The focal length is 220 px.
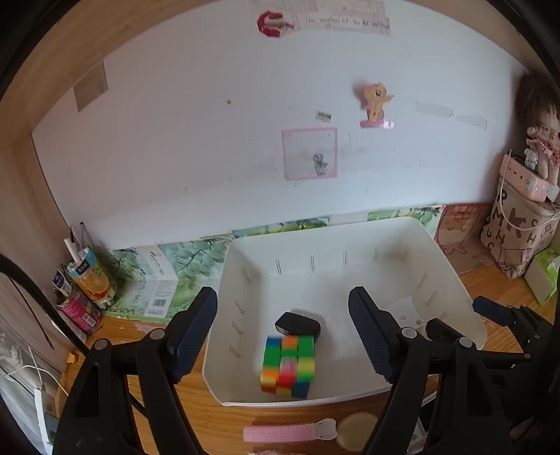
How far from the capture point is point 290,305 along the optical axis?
1.074 feet

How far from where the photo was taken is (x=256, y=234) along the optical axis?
339 millimetres

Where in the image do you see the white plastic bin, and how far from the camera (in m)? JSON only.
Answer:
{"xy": [350, 242], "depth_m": 0.341}

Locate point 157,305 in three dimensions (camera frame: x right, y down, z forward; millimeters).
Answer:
(-244, 140, 359)

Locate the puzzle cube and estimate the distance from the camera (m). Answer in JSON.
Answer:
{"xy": [289, 366], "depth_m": 0.201}

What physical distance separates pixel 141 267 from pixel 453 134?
0.639 meters

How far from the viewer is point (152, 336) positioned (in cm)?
6.9

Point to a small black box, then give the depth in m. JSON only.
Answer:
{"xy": [298, 324], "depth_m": 0.273}

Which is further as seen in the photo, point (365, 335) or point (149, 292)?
point (149, 292)

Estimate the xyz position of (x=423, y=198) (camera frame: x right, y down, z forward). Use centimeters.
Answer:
(23.8, -6.0, 30.0)

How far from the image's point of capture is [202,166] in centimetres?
27.2

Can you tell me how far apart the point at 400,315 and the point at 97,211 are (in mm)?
554

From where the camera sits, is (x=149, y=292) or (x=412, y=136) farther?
(x=149, y=292)

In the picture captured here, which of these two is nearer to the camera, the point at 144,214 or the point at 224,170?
the point at 224,170

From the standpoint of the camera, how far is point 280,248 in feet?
1.142

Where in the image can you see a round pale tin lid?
(357, 432)

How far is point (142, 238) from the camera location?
34.5 cm

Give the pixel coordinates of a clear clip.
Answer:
(287,433)

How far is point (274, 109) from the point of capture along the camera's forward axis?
0.230 m

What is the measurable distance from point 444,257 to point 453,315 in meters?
0.082

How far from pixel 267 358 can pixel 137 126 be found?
1.146 feet

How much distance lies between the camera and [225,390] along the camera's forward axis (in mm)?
194
